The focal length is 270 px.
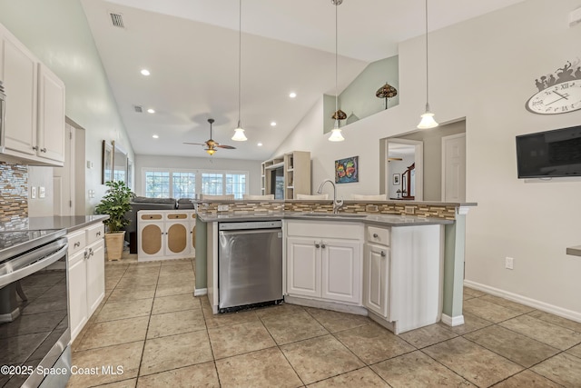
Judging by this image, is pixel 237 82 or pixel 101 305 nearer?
pixel 101 305

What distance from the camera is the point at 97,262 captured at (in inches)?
91.4

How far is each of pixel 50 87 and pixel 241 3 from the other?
239 centimetres

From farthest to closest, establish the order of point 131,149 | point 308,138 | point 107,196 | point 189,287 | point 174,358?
point 131,149 > point 308,138 > point 107,196 > point 189,287 > point 174,358

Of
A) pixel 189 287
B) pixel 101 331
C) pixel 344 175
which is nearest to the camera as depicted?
pixel 101 331

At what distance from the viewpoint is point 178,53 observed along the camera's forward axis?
452 centimetres

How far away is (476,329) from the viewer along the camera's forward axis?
2.18 meters

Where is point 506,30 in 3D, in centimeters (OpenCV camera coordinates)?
(227, -172, 281)

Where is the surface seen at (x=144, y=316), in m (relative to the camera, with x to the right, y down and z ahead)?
(-1.29, 1.08, 2.36)

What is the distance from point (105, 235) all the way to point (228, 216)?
286 cm

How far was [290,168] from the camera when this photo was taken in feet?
22.2

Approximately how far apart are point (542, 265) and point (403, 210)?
1381 millimetres

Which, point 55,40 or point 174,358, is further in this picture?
point 55,40

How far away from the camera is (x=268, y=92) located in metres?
5.80

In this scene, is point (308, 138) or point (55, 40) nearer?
point (55, 40)

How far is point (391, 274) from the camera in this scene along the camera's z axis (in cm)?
207

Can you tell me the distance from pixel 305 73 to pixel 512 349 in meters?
5.07

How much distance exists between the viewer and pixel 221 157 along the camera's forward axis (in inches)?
384

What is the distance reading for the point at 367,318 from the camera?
235 centimetres

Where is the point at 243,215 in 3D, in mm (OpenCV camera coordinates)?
(-453, 211, 2592)

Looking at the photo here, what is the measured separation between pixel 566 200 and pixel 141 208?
5.36 metres

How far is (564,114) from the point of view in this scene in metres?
2.38

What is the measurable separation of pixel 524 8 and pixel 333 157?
11.7 ft
